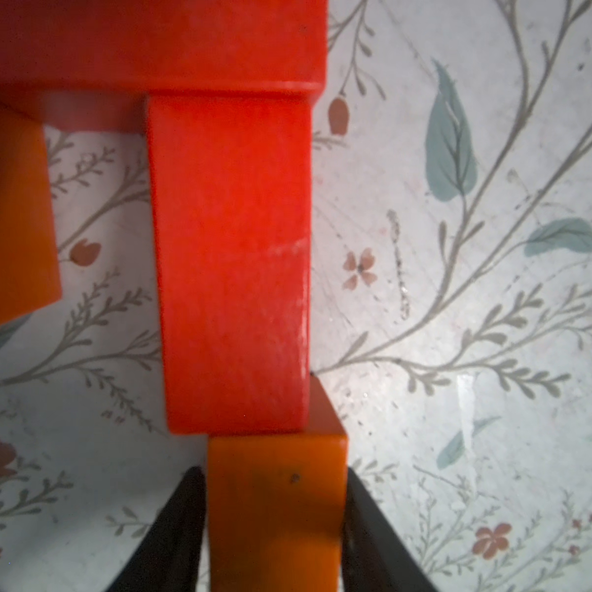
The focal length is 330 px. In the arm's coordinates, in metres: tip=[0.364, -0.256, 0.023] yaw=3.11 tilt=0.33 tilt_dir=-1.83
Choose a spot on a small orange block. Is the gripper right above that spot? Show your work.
Small orange block: pixel (276, 513)
Spot straight below the gripper: (268, 483)
Error right in the picture: about 0.000 m
Error up in the picture: about 0.011 m, after correcting for the viewing angle (in raw pixels, the point is below the landing spot)
Picture right, in the arm's axes = (cos(yaw), sin(yaw)) = (cos(3.11), sin(3.11)) = (-1.000, 0.032)
Picture up, in the arm's axes = (-sin(yaw), cos(yaw)) = (-0.032, -1.000)
Move = error right * picture right + error up * picture up = 0.000 * (-1.000, 0.032) + 0.011 * (-0.032, -1.000) = (0.000, -0.011) m
Goal = tip + move = (0.364, -0.256) + (0.000, -0.011) = (0.364, -0.267) m
Length of the move = sqrt(0.000^2 + (-0.011)^2) = 0.011 m
Lined up (within 0.02 m)? 0.011 < 0.02, so yes
